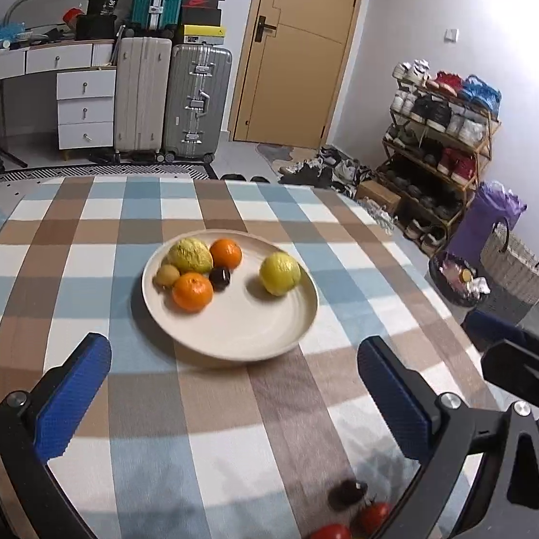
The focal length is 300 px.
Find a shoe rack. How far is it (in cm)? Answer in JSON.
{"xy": [441, 151], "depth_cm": 133.3}
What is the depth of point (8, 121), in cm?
155.0
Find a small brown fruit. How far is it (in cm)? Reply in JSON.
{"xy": [165, 275], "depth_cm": 31.7}
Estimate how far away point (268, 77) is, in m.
2.085
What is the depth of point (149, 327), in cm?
29.1
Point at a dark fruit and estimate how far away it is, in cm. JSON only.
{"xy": [347, 492], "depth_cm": 16.5}
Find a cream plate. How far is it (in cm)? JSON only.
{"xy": [241, 328], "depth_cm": 30.9}
